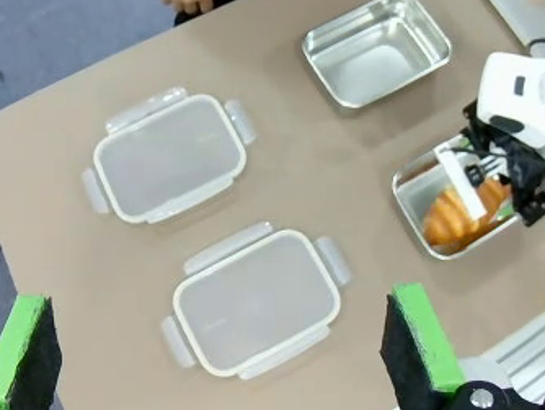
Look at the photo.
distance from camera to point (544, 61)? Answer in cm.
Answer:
Approximately 49.2cm.
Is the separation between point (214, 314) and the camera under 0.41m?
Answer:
No
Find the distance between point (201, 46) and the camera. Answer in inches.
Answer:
Approximately 32.2in.
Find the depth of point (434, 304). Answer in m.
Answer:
About 0.729m from the camera.
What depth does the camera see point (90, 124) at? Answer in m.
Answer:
I'd say 0.784m.
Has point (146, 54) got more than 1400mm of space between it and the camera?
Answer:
No
